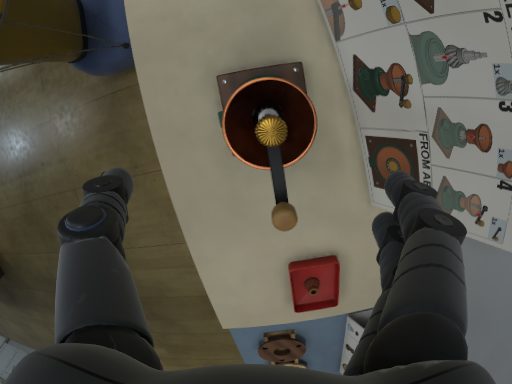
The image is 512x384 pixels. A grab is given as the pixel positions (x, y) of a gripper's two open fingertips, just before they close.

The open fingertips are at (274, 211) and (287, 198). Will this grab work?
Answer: No

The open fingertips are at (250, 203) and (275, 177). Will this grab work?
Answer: No

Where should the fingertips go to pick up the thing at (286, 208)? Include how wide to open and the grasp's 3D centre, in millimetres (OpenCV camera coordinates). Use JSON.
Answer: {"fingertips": [[261, 210], [304, 203]], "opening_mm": 47, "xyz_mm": [29, 16, 276]}

